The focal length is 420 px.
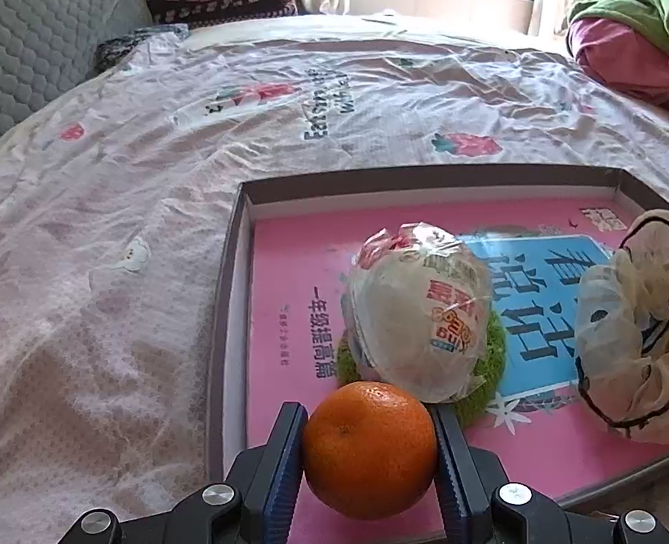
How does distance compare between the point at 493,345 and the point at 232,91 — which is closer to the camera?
the point at 493,345

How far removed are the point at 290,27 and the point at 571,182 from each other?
112.7cm

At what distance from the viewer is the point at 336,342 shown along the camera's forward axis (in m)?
0.19

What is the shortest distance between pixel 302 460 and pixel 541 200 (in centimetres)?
27.0

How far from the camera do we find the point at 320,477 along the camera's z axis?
0.10 metres

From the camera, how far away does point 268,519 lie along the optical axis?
0.07 m

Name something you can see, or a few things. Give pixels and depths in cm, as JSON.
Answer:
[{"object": "pink printed sheet", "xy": [39, 248], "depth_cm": 24.6}, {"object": "wrapped egg-shaped toy", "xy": [419, 313], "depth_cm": 12.2}, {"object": "shallow box", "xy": [227, 302], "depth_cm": 18.6}, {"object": "crumpled cream cloth bag", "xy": [661, 330], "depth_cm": 14.0}]

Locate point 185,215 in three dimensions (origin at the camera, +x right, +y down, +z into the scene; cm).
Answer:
(-10.3, -4.0, 27.6)

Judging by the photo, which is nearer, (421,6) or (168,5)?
(168,5)

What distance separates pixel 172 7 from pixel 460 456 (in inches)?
74.64

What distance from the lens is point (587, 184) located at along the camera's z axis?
0.29 metres

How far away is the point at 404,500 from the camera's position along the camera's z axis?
0.09 m

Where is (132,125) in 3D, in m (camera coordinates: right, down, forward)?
(-0.235, -0.172, 0.427)

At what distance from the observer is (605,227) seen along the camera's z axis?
263mm

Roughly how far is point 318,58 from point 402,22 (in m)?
0.82

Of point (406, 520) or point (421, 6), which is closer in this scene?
point (406, 520)

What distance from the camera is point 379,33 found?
99.6 centimetres

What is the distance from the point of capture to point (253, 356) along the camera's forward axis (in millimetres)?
185
